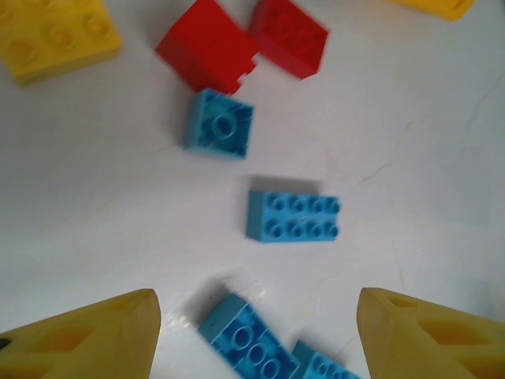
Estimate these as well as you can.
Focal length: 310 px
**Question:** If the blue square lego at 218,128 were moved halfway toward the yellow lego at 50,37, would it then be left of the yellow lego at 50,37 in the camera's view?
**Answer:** no

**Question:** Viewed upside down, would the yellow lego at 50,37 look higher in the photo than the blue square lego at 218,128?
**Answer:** no

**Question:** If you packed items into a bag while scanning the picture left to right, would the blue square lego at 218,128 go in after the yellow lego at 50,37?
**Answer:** yes

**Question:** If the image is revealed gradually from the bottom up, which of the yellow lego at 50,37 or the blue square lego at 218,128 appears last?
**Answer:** the yellow lego

